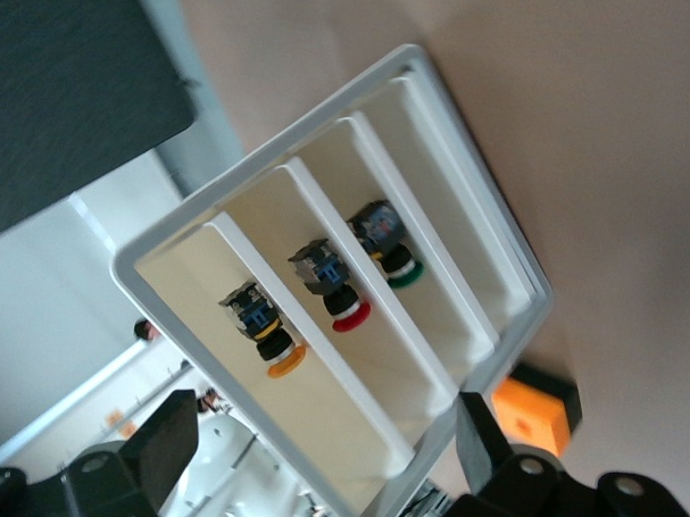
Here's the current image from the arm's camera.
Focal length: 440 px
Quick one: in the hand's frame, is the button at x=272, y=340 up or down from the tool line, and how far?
down 2.8 cm
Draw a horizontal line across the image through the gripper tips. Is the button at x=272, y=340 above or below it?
above
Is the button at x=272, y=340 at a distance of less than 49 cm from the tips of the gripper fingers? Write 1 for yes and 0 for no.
1
